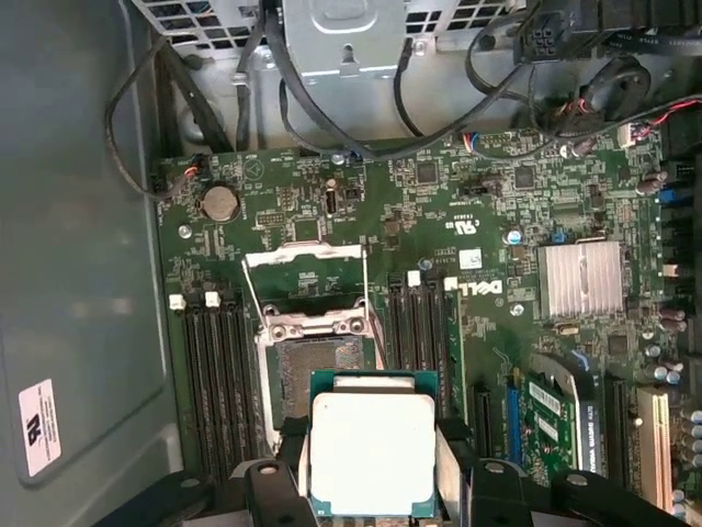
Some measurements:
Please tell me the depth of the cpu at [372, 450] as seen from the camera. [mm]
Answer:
142mm
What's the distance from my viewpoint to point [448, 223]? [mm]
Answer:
264mm
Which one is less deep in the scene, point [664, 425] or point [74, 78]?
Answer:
point [74, 78]
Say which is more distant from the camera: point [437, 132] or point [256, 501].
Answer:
point [437, 132]
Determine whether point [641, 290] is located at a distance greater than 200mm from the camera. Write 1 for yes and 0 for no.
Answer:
1
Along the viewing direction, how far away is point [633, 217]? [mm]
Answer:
264mm
